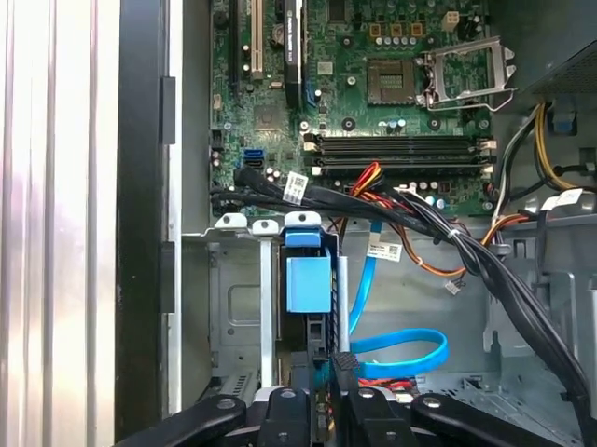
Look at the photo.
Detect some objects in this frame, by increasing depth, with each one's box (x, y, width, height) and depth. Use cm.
black cable bundle: [212, 168, 385, 279], 21.1 cm
orange and red wire: [333, 162, 195, 116], 25.7 cm
black memory slot: [305, 158, 178, 21], 29.7 cm
yellow wire: [535, 104, 43, 85], 30.0 cm
black memory slot: [304, 134, 175, 22], 31.5 cm
metal CPU socket bracket: [416, 36, 100, 76], 32.2 cm
black memory slot: [228, 0, 12, 98], 32.3 cm
green motherboard: [211, 0, 282, 216], 32.7 cm

